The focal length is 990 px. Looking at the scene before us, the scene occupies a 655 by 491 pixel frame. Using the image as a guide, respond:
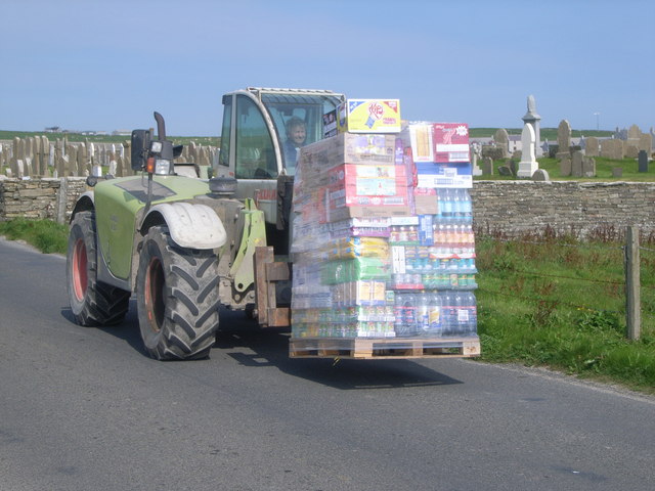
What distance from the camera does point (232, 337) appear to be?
10.4 m

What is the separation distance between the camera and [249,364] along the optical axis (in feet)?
28.9

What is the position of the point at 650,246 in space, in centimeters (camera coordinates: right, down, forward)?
(604, 1, 1858)

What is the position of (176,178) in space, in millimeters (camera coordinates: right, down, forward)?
(-1601, -711, 10531)

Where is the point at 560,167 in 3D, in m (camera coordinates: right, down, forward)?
(9.12, -3.07, 38.88)

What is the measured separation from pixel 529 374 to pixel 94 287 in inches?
188

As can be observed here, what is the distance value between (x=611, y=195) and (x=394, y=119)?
61.3ft

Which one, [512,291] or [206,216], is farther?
[512,291]

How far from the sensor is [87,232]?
1090 cm

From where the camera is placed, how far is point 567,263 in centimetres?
1623

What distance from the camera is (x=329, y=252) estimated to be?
7668 mm

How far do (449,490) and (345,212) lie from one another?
2.71 metres

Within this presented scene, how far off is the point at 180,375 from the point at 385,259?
2048 mm

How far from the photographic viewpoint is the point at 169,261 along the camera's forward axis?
8.50m

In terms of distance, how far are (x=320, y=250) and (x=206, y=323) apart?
136cm

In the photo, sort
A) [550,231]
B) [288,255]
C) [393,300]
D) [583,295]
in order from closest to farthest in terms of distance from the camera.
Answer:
[393,300], [288,255], [583,295], [550,231]

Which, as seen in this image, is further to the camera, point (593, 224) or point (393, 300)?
point (593, 224)

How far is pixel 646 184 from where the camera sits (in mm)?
25156

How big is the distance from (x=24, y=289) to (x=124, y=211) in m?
4.65

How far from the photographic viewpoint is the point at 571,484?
17.7 ft

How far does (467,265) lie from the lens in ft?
25.5

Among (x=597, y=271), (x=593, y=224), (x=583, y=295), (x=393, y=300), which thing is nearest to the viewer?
(x=393, y=300)

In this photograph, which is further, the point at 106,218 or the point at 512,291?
the point at 512,291
